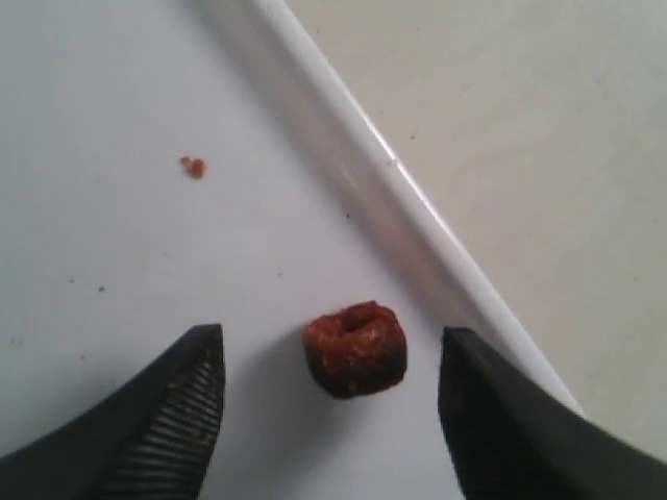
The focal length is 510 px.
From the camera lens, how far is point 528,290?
0.147 meters

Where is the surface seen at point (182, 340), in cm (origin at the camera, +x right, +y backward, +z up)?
(-3.1, -10.6, -2.3)

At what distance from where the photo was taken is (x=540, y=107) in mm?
143

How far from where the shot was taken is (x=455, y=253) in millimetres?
142

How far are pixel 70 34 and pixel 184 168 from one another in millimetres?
45

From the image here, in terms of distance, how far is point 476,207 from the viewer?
0.474 ft

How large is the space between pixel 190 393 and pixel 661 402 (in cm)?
13.6

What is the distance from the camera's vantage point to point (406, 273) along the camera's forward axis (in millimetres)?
145

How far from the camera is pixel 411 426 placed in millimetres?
150

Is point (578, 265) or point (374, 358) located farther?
point (578, 265)

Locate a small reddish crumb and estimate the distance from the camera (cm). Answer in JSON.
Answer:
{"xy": [193, 168], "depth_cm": 14.1}

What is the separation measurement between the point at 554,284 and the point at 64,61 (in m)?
0.148

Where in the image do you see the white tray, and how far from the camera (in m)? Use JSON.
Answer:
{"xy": [344, 146], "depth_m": 0.139}

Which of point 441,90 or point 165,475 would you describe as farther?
point 441,90

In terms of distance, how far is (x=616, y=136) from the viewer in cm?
14.4

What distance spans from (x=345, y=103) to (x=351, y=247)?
39 mm

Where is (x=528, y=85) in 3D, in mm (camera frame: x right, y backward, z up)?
(54, -142, 39)

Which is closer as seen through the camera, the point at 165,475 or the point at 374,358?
the point at 165,475

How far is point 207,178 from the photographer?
0.462 ft
